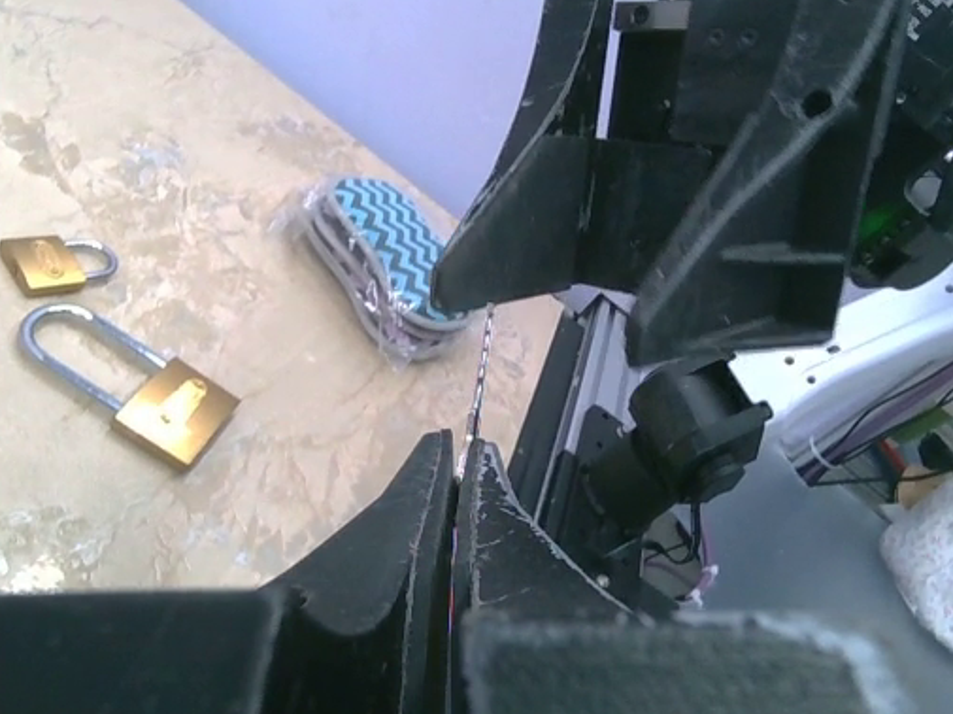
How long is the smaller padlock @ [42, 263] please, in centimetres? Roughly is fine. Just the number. 6
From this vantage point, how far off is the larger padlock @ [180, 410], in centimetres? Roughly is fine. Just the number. 40
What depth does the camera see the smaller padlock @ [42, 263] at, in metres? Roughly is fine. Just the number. 0.41
